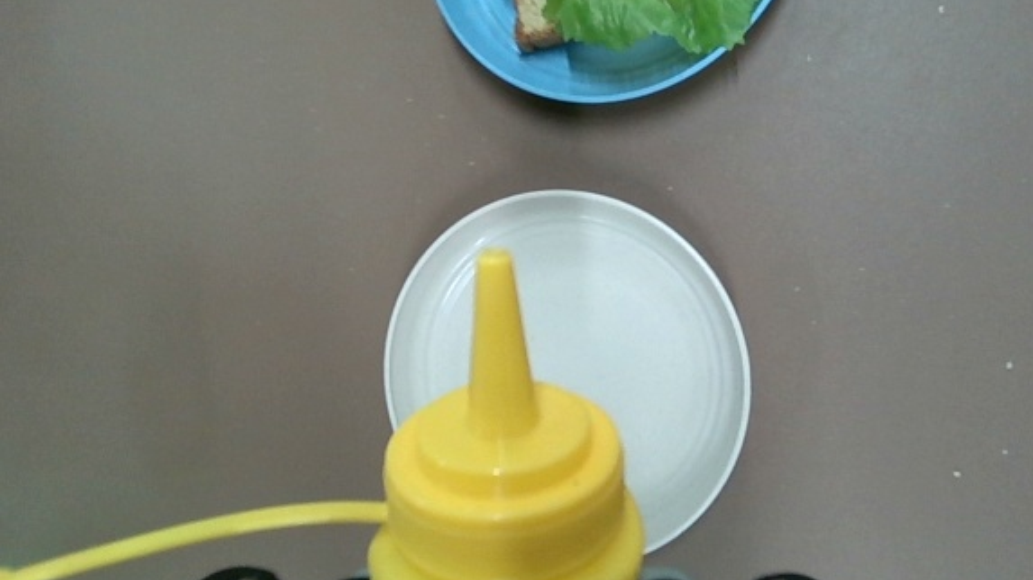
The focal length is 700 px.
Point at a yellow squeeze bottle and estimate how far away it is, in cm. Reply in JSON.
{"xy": [507, 553], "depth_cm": 9.6}
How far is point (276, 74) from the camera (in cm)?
42.4
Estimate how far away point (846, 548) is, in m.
0.355
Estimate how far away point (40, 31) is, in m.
0.468
